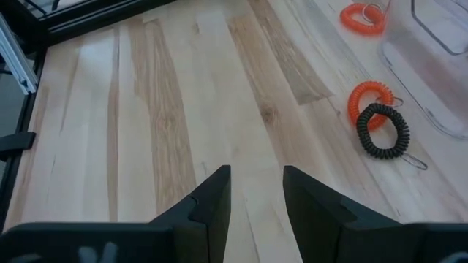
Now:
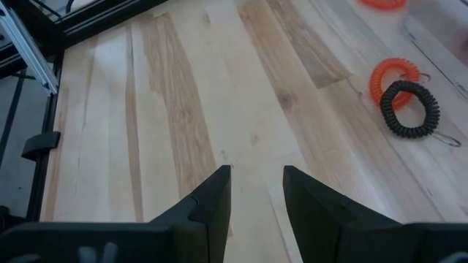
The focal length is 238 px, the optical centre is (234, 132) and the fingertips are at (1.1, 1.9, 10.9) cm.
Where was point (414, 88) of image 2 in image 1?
[388, 112]
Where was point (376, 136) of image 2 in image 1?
[352, 155]
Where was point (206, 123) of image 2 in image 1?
[188, 133]
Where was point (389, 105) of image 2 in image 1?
[364, 126]
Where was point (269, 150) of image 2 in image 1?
[249, 163]
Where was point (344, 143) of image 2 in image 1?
[321, 160]
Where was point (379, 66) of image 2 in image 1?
[357, 88]
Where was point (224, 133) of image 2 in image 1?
[206, 144]
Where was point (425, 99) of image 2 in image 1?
[398, 123]
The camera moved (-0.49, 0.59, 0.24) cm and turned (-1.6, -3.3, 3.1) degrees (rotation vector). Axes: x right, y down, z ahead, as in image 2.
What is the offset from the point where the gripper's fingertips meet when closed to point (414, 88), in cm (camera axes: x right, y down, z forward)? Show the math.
In image 1: (388, 112)
Lens distortion: small
Without the rotation = (388, 112) rotated by (1.6, 3.3, -3.1) degrees = (407, 95)
Shift in x = 407 − 414 = -7 px, too small to triangulate
Estimated depth ≈ 21.4 cm
Right of the camera ≈ 16.4 cm
Down from the camera ≈ -4.0 cm
From the fingertips = (right, down, depth) − fingertips = (16.4, -4.0, 21.4) − (1.1, 1.9, 10.9) = (15.3, -5.9, 10.5) cm
Between the fingers? no
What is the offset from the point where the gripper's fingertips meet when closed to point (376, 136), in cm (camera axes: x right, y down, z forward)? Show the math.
In image 1: (352, 155)
Lens distortion: small
Without the rotation = (352, 155) rotated by (1.6, 3.3, -3.1) degrees = (370, 142)
Shift in x = 370 − 376 = -6 px, too small to triangulate
Estimated depth ≈ 22.1 cm
Right of the camera = (x − centre x) × depth / focal length = (376 − 234) × 22.1 / 238 = 13.2 cm
Down from the camera = (y − centre y) × depth / focal length = (136 − 132) × 22.1 / 238 = 0.4 cm
From the fingertips = (right, down, depth) − fingertips = (13.2, 0.4, 22.1) − (1.1, 1.9, 10.9) = (12.1, -1.5, 11.2) cm
Between the fingers? no
